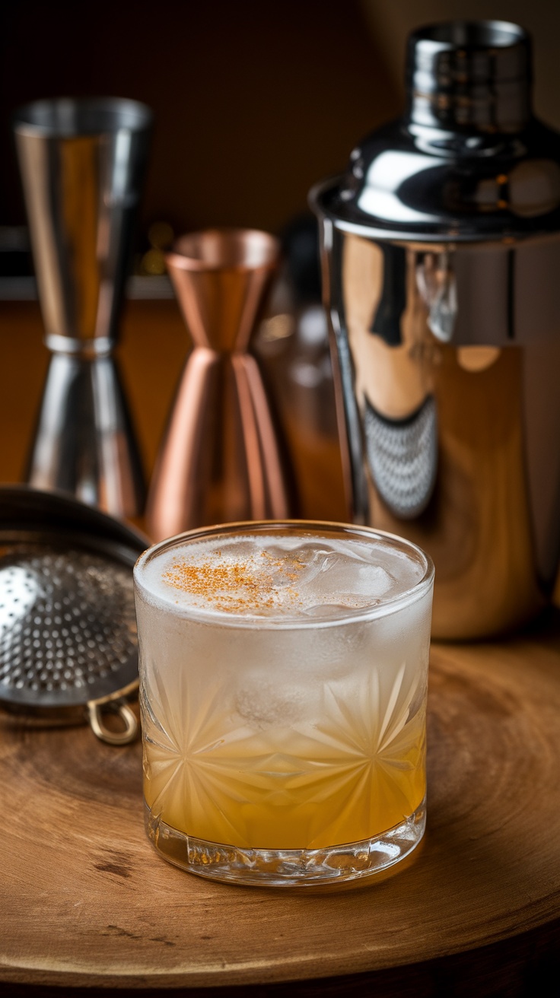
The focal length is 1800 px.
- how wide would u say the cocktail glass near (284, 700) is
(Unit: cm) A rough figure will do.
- That'd be about 7 cm.
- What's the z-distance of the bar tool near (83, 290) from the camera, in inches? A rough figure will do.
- Close to 28 in.
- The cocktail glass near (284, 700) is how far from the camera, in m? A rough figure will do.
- 0.45 m or so.
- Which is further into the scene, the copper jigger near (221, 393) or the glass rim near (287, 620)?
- The copper jigger is further.
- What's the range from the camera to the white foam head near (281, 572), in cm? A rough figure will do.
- That's 48 cm.
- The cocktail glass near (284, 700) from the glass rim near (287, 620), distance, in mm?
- I get 22 mm.
